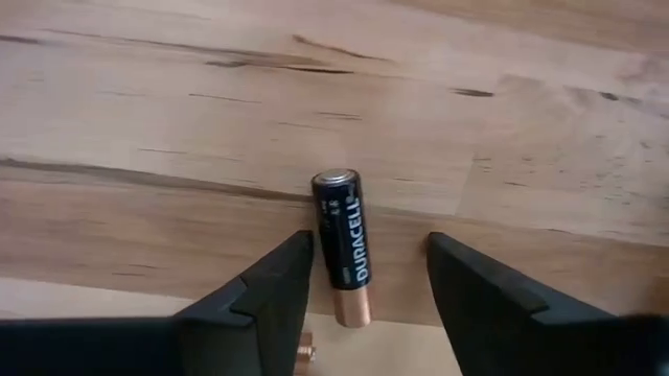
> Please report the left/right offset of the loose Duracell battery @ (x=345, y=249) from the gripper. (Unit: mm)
Left by 9 millimeters
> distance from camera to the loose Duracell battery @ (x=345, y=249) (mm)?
About 98 millimeters
